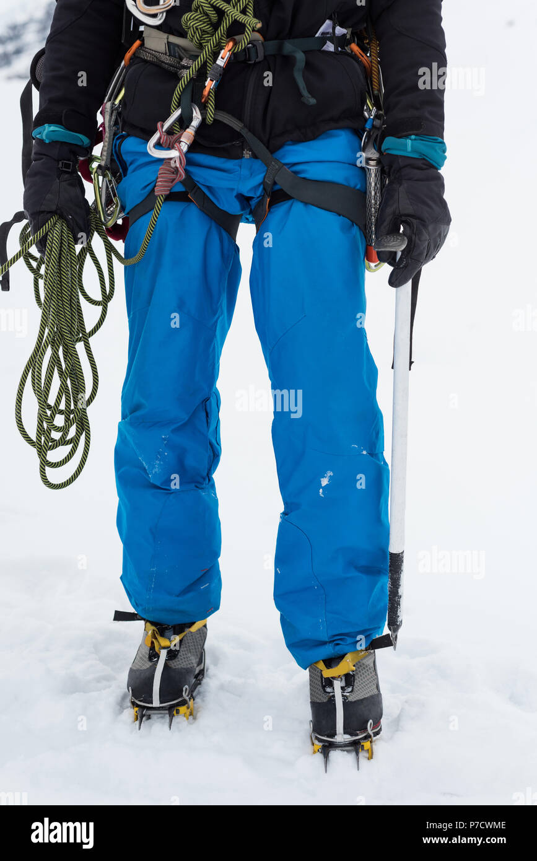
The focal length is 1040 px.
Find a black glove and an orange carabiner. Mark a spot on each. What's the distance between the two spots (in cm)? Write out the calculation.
Black glove: at (412, 214), depth ≈ 146.2 cm
Orange carabiner: at (218, 68), depth ≈ 148.8 cm
Difference across the image ≈ 34.6 cm
Depth difference = 148.8 - 146.2 = 2.6 cm
Total distance = √(difference across the image² + depth difference²) = √(34.6² + 2.6²) = 34.7 cm
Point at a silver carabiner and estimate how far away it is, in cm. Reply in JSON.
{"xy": [185, 134], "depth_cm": 149.5}
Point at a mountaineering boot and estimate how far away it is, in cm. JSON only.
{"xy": [345, 704], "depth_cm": 155.4}
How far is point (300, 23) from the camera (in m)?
1.504
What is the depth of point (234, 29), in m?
1.529
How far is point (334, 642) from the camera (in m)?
1.556
